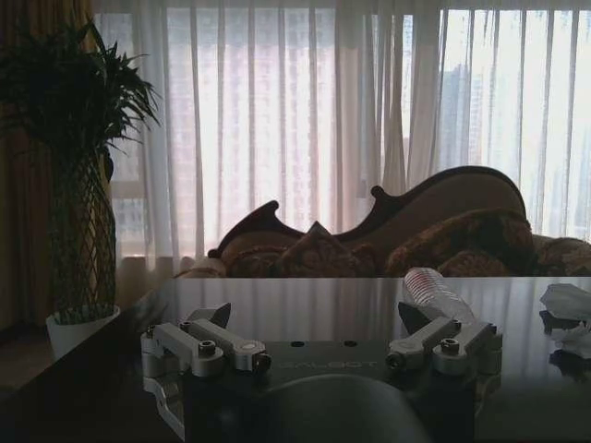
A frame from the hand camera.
- What is the distance between the camera and the paper wad near (565, 300), in metres? Number only.
= 0.50
- quick q: point (296, 56) farther from cam than the worktop near (305, 300)?
= Yes.
- camera to point (358, 247) distance pls
Report lengths in metres. Number only.
= 1.80
- What's the distance from my viewpoint to point (431, 250), in metres? Number only.
= 1.69
